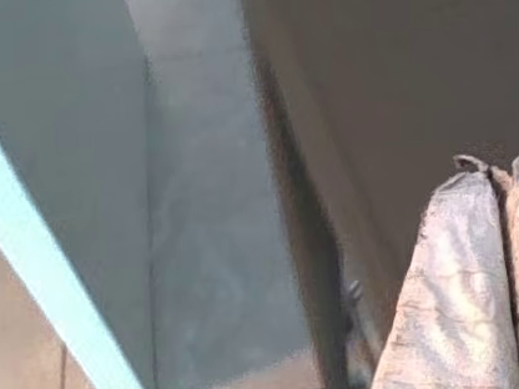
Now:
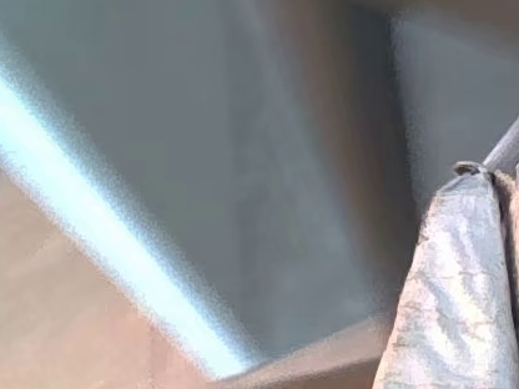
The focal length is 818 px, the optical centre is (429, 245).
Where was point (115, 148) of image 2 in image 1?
[44, 184]
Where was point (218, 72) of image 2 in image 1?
[135, 137]
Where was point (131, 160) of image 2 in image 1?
[57, 196]
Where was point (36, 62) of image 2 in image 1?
out of view
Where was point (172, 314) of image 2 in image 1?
[82, 347]
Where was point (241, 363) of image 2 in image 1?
out of view
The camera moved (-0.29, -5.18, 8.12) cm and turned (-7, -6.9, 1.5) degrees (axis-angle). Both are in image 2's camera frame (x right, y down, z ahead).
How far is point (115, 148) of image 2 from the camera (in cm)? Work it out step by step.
In image 1: (44, 184)
Lens distortion: small
Without the rotation = (44, 184) rotated by (7, 6.9, -1.5) degrees = (151, 96)
Disparity in y = 96 - 148 = -52 px
Pixels from centre = 96 - 245 = -149 px
Depth = (focal length × move down - pixels from centre × move ahead) / disparity = (818 × (-5.18) - (-149) × 8.12) / (-52) = (-4237.24 - (-1209.88)) / (-52) = -3027.36 / (-52) = 58.2 cm
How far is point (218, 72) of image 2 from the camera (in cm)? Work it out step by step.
In image 1: (135, 137)
Lens distortion: small
Without the rotation = (135, 137) rotated by (7, 6.9, -1.5) degrees = (233, 45)
Disparity in y = 45 - 72 = -27 px
Pixels from centre = 45 - 245 = -200 px
Depth = (focal length × move down - pixels from centre × move ahead) / disparity = (818 × (-5.18) - (-200) × 8.12) / (-27) = (-4237.24 - (-1624)) / (-27) = -2613.24 / (-27) = 96.8 cm
